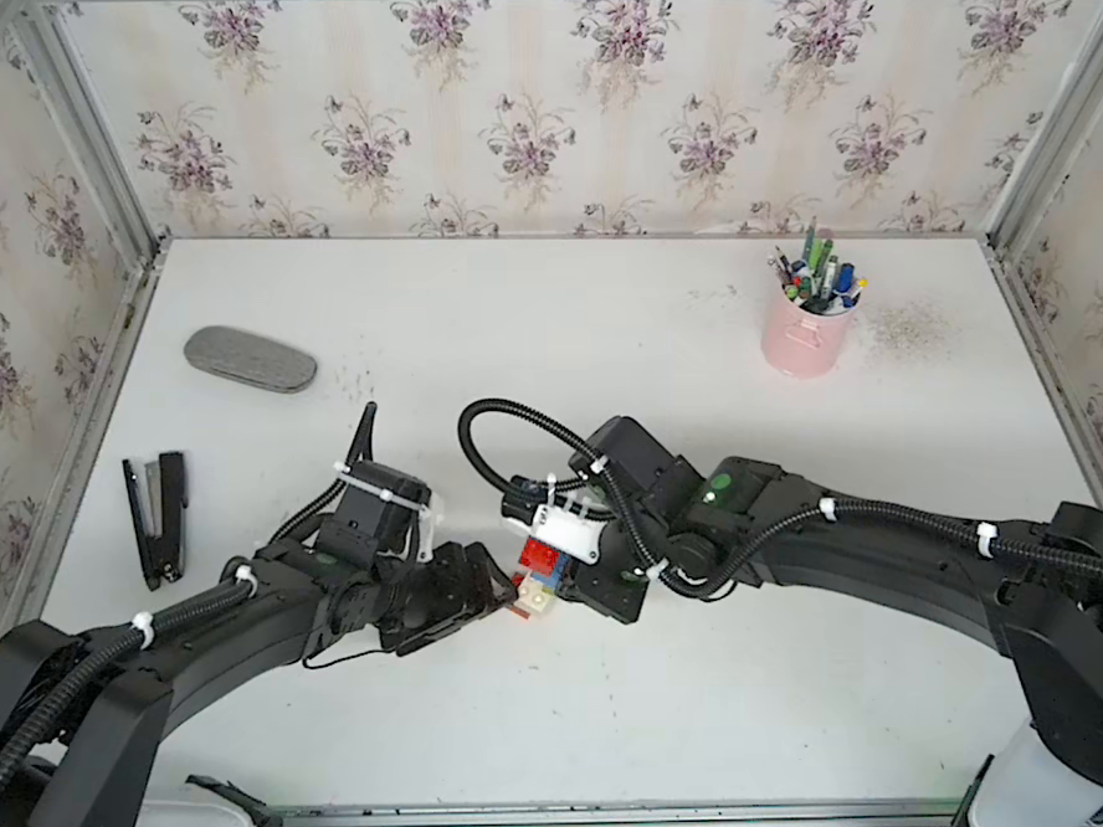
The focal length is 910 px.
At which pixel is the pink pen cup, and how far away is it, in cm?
(799, 340), 102.4 cm
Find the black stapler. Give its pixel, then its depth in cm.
(159, 503), 94.4 cm
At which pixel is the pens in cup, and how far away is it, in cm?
(816, 282), 105.8 cm
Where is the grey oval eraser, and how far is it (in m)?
(249, 357), 1.047 m
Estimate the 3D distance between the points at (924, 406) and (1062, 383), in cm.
19.7
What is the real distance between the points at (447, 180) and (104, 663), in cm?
82.3
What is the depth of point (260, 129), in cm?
112.3
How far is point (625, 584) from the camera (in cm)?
74.3
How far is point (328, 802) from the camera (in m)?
0.788
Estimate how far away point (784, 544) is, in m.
0.576
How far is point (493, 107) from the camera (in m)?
1.118
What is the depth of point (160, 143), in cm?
113.6
